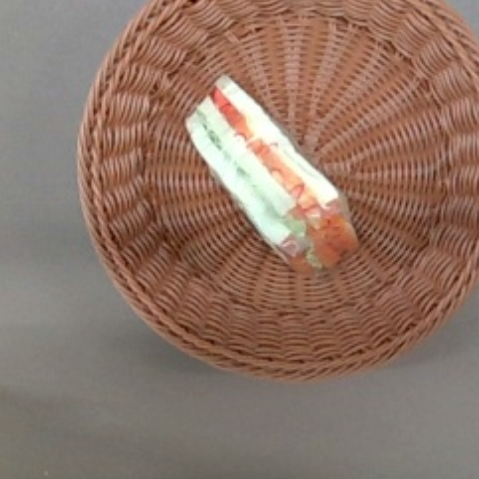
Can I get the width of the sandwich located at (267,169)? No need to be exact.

About 2 in.

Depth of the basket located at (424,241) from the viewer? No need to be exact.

Approximately 22 in.

